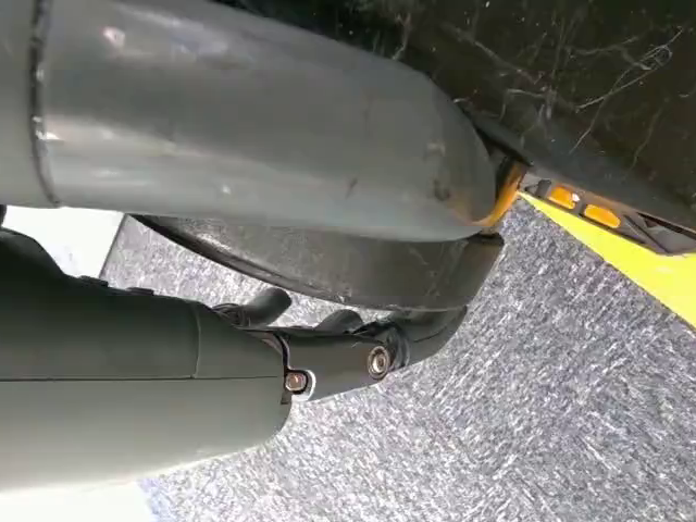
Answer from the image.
### Depth reading at the spot at pixel (497, 414)?
70.1 centimeters

### If you measured straight from the spot at pixel (497, 414) to the spot at pixel (692, 83) with a ruler, what would you get?
67.0 centimeters

### Which is farther from the spot the photo was taken from, the spot at pixel (558, 367) or the spot at pixel (318, 479)?
the spot at pixel (318, 479)

